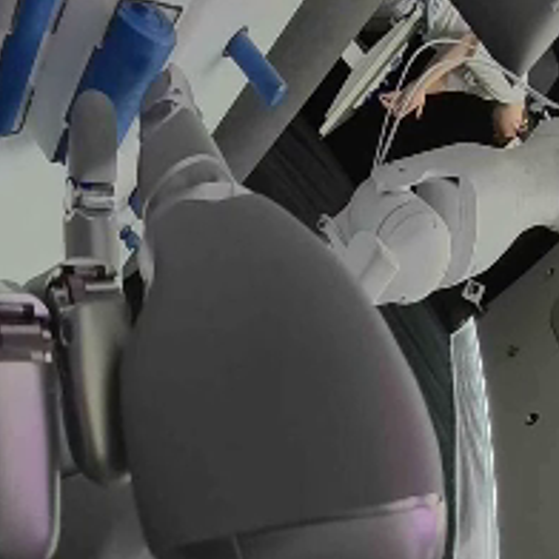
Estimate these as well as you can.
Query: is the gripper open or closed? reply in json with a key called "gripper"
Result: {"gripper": "open"}
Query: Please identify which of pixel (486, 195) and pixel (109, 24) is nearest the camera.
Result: Pixel (109, 24)
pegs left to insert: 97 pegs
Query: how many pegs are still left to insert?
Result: 97 pegs
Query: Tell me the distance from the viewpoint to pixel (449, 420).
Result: Approximately 258.4 cm
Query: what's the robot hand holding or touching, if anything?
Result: a blue cylindrical piece
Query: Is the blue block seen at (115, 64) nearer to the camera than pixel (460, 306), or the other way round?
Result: The blue block seen at (115, 64)
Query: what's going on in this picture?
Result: a grey robot hand is reaching toward a blue cylindrical piece on a white surface, with a white robot arm and a person in the background.
